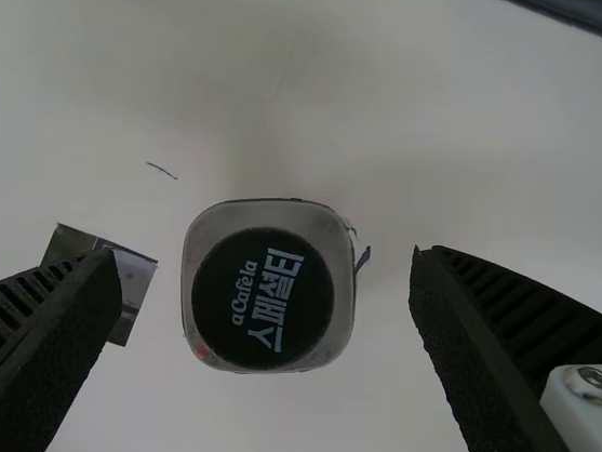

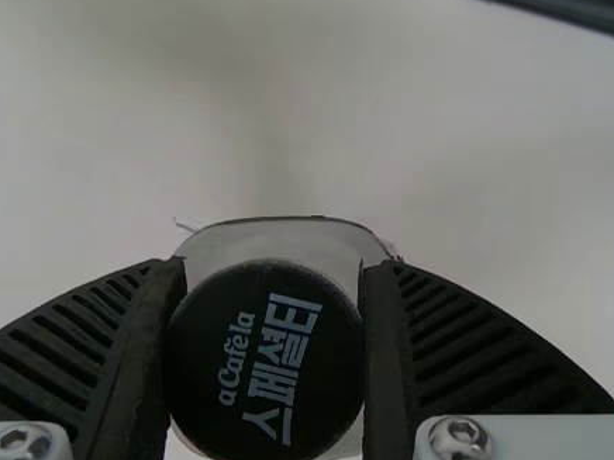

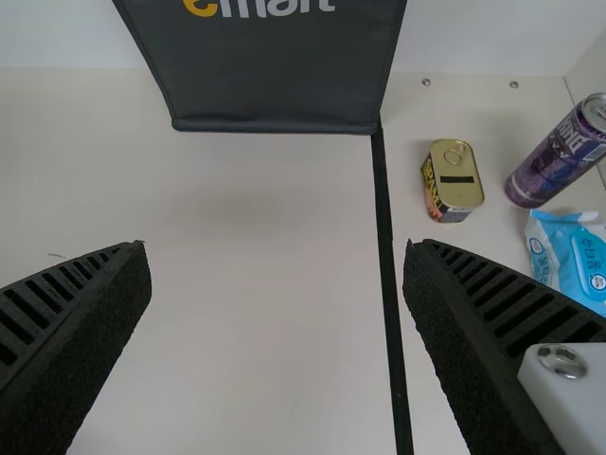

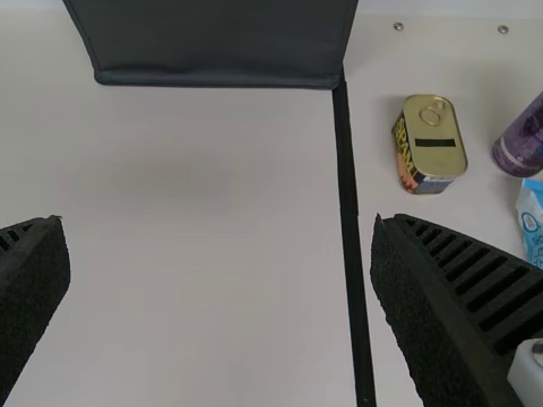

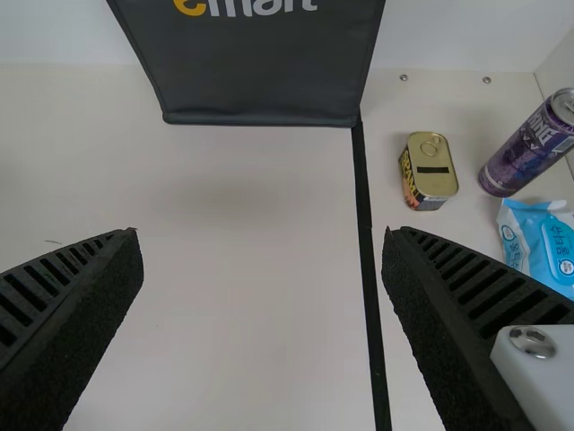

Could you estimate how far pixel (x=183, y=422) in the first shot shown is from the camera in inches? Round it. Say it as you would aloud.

Eleven inches

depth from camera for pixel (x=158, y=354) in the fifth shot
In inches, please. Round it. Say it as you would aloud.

Sixteen inches

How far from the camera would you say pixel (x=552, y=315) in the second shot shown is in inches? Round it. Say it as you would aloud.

Thirteen inches

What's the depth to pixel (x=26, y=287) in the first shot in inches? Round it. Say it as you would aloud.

Four inches

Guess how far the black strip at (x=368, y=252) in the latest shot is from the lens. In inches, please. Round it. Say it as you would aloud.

Eighteen inches

